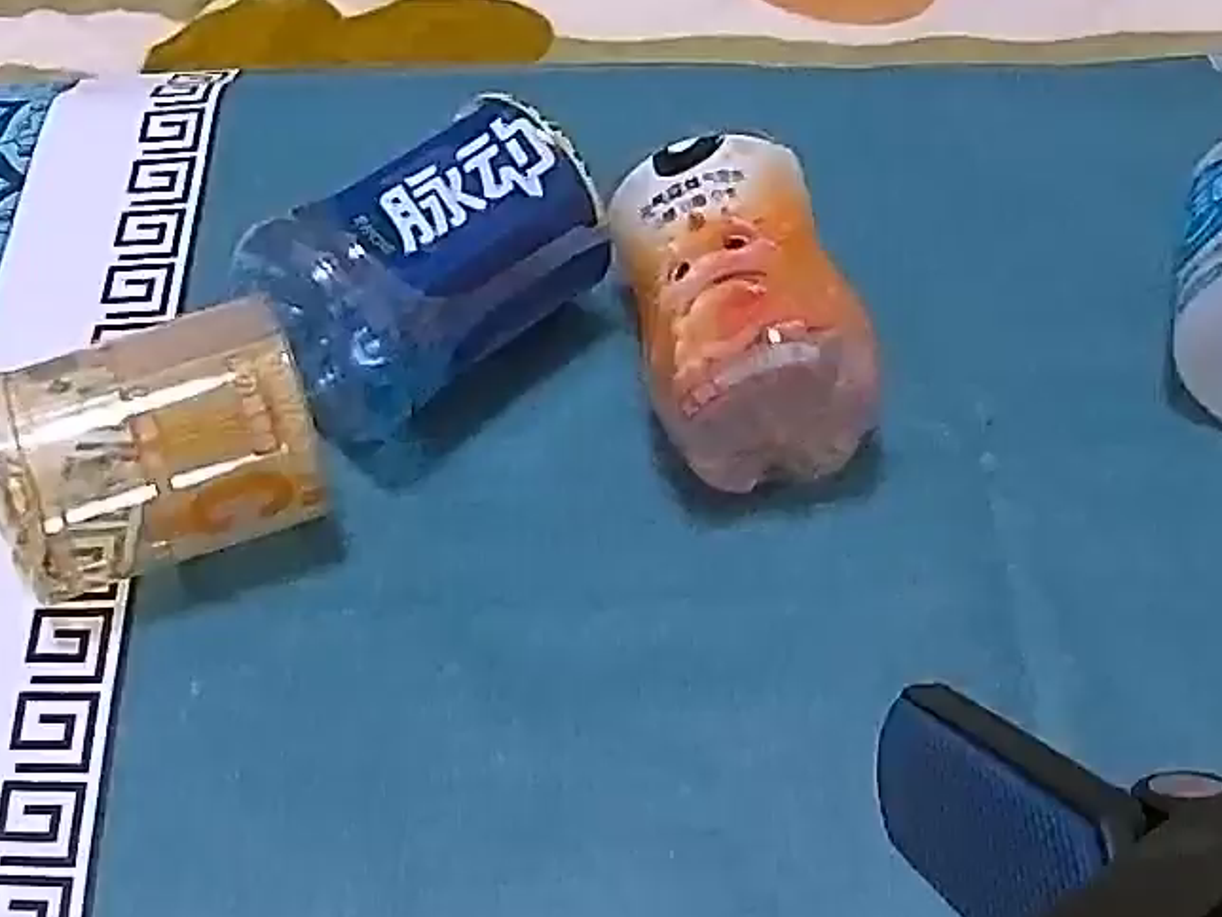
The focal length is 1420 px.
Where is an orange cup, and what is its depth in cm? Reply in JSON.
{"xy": [754, 321], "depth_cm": 32.8}
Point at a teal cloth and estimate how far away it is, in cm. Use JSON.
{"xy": [545, 682], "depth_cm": 33.5}
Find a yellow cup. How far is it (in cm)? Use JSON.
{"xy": [156, 467], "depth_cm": 32.1}
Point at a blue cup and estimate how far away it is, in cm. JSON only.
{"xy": [431, 264], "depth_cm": 35.0}
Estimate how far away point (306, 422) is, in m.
0.329
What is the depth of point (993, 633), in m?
0.332
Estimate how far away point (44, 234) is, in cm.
44.9
